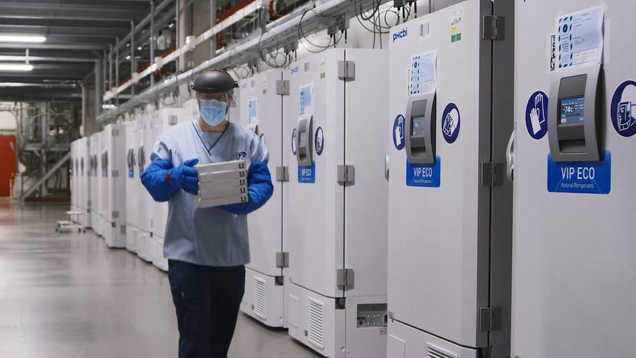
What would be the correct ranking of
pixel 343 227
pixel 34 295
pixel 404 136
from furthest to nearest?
pixel 34 295
pixel 343 227
pixel 404 136

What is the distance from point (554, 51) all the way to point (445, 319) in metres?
1.49

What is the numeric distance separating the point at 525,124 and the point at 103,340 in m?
3.85

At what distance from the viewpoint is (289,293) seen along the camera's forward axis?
5.80 meters

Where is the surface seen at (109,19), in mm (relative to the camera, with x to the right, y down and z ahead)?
(-3635, -2777, 13677)

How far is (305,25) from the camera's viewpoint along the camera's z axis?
233 inches

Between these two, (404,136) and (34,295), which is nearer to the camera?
(404,136)

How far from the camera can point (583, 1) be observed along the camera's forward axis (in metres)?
2.68

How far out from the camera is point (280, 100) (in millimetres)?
6011

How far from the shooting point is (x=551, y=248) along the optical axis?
9.32ft

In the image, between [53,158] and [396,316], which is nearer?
[396,316]

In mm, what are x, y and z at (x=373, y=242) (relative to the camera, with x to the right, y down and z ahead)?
(353, 402, 4990)

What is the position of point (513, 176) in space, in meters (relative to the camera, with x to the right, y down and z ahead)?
(0.78, -0.01, 3.11)

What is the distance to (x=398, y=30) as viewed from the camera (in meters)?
4.16

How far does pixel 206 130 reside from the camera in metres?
3.53

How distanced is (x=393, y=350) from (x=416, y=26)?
1.72m

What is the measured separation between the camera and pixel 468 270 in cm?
361

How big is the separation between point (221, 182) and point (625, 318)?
1640 mm

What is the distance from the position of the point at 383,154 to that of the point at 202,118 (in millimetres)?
1767

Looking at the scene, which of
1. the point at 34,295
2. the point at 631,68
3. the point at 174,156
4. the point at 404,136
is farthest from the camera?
the point at 34,295

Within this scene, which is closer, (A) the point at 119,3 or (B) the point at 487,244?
(B) the point at 487,244

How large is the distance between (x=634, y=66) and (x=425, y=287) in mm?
1758

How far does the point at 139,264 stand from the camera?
10337mm
